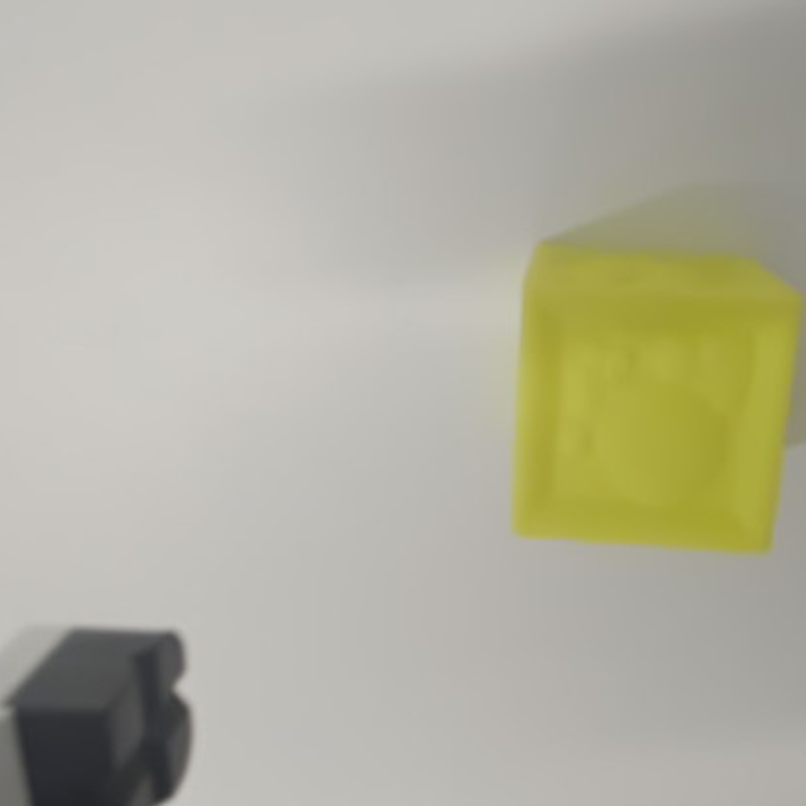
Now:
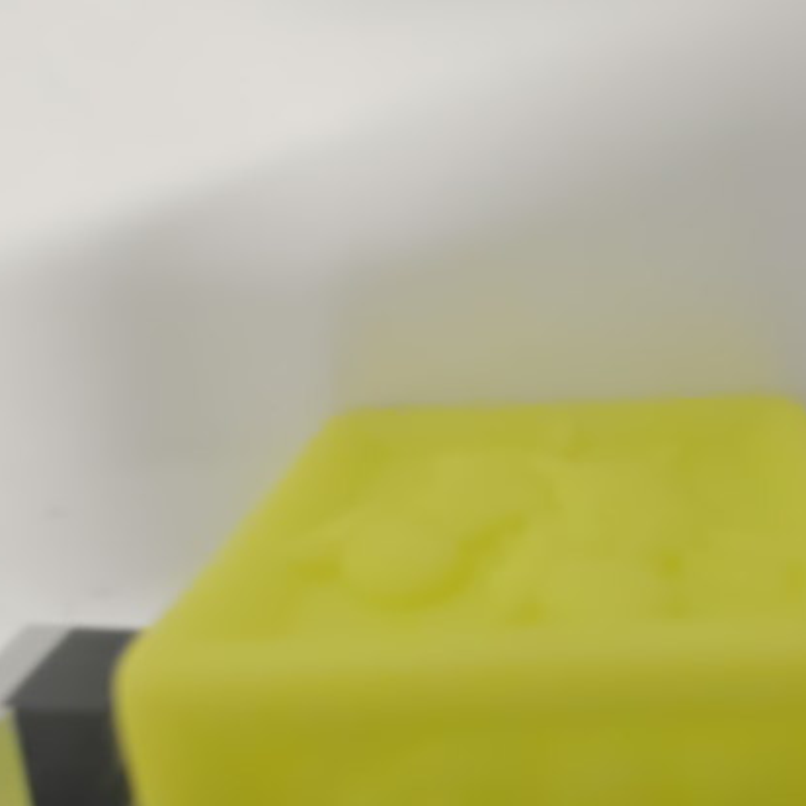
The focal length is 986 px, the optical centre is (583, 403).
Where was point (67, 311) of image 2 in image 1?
[420, 178]
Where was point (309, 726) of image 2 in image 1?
[577, 308]
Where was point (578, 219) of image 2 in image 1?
[660, 160]
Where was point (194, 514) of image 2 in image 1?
[460, 284]
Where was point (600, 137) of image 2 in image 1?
[674, 124]
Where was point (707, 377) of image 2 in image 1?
[710, 241]
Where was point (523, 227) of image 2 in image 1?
[635, 161]
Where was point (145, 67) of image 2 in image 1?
[478, 71]
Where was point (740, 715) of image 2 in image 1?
[720, 321]
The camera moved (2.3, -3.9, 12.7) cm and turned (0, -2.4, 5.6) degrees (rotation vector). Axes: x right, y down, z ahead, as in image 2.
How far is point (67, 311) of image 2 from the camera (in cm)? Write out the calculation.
In image 1: (420, 178)
Lens distortion: small
Corrected for the turn = (420, 178) rotated by (0, 2.4, -5.6) degrees = (441, 194)
Disparity in x = 441 - 67 = 374 px
Pixels from centre = 441 - 583 = -142 px
Depth = (focal length × move right - pixels from centre × move ahead) / disparity = (986 × 2.3 - (-142) × 12.7) / 374 = (2267.8 - (-1803.4)) / 374 = 4071.2 / 374 = 10.9 cm
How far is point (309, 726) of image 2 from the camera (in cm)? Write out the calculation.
In image 1: (577, 308)
Lens distortion: small
Corrected for the turn = (577, 308) rotated by (0, 2.4, -5.6) degrees = (609, 307)
Disparity in y = 307 - 726 = -419 px
Pixels from centre = 307 - 403 = -96 px
Depth = (focal length × move down - pixels from centre × move ahead) / disparity = (986 × (-3.9) - (-96) × 12.7) / (-419) = (-3845.4 - (-1219.2)) / (-419) = -2626.2 / (-419) = 6.3 cm
